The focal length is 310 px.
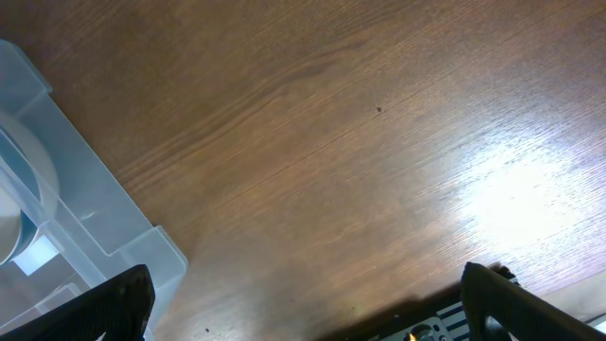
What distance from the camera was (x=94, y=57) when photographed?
353 mm

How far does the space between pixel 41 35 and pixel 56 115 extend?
9.1 centimetres

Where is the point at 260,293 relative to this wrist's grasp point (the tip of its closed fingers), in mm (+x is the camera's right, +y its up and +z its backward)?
(-53, -131, -316)

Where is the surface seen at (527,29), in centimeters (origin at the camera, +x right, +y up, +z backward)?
(23.6, 14.5, -31.5)

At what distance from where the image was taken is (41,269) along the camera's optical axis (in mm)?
427

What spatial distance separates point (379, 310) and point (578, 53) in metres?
0.369

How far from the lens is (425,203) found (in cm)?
36.6

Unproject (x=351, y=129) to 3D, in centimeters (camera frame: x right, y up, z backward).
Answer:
(5.9, 4.6, -35.2)

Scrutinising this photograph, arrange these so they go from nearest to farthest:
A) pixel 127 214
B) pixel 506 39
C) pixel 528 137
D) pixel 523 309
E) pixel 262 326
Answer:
pixel 523 309, pixel 506 39, pixel 528 137, pixel 127 214, pixel 262 326

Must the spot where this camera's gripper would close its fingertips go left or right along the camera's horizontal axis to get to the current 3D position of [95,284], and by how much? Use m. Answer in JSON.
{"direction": "left", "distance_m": 0.186}

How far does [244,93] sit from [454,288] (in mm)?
356

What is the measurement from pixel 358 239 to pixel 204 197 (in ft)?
0.651

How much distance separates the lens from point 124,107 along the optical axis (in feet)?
1.196

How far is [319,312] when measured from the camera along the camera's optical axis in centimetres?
41.2

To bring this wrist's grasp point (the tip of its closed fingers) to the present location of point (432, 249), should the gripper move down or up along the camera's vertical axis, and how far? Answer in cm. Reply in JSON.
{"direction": "down", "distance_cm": 6.5}

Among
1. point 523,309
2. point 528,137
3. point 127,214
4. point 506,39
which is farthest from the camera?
point 127,214

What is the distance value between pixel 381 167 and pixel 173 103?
25.4 cm

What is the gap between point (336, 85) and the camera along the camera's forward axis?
13.45 inches

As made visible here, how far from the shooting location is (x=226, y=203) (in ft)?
1.260

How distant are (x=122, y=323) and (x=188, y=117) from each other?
1.010ft

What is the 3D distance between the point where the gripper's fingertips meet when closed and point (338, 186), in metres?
0.278

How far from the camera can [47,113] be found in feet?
1.213

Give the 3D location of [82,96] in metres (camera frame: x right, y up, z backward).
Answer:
(-0.261, 0.088, -0.365)

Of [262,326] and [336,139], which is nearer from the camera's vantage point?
[336,139]

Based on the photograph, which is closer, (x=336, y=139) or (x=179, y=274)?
(x=336, y=139)

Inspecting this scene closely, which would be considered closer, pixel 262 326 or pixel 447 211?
pixel 447 211

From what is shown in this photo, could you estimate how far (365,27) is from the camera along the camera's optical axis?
32.6 centimetres
